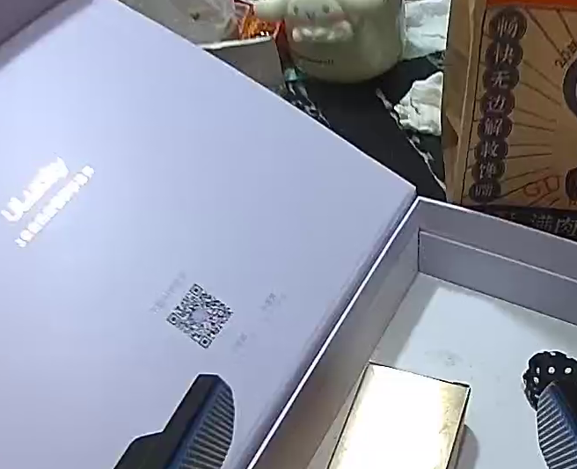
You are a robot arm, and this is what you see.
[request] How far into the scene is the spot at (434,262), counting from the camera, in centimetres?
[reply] 27.4
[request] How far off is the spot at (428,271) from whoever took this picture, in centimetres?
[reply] 28.2
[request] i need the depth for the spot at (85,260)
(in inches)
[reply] 7.9
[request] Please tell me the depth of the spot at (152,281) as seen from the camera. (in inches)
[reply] 8.0
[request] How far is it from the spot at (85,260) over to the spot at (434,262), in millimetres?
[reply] 172
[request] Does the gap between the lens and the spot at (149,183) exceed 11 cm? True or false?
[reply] True
